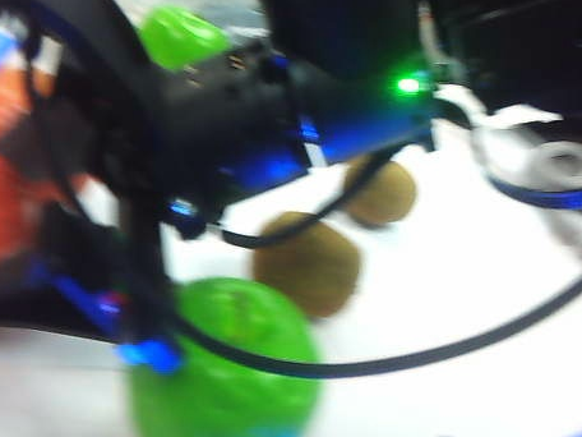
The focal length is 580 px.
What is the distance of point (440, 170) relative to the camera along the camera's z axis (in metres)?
0.650

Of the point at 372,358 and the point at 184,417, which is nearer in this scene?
the point at 184,417

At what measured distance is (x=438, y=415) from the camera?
0.334 m

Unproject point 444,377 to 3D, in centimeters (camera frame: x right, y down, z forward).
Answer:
(9.5, 9.8, 36.4)

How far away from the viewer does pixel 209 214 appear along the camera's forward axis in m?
0.220

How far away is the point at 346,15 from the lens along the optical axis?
18.4 centimetres

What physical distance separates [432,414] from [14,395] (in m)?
0.219

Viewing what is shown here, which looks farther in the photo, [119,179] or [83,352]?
[83,352]

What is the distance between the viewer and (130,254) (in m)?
0.189

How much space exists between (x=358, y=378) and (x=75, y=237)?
0.664 feet

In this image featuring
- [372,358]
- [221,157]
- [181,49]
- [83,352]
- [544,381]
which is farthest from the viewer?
[181,49]

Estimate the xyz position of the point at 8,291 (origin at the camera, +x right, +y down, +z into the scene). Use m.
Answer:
(-0.100, 0.026, 0.202)

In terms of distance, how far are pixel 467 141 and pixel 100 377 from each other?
631 mm

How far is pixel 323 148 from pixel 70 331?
113 mm

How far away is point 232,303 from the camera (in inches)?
9.22

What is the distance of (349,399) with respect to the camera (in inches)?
12.40

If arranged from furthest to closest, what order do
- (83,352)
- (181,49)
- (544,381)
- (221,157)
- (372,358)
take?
(181,49) > (544,381) > (372,358) > (83,352) > (221,157)

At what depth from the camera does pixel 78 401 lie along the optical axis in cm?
24.6

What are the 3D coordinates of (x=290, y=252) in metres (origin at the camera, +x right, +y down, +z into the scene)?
(0.000, 0.019, 0.320)

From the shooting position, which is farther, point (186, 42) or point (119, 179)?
point (186, 42)

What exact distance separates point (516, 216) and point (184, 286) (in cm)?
48.6

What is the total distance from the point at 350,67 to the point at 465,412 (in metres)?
0.238

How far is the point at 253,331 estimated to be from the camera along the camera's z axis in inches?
9.09
